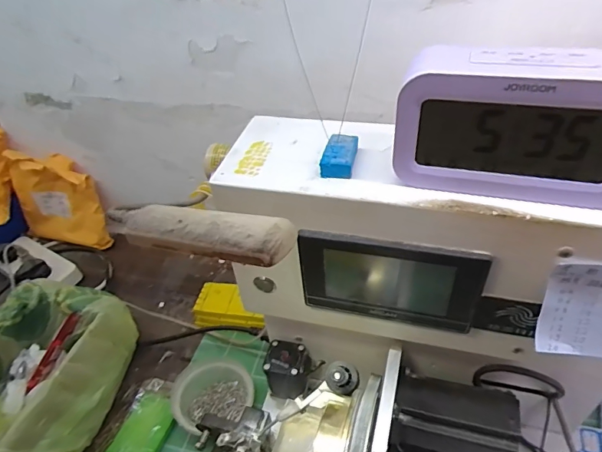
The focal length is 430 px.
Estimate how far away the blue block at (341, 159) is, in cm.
31.7
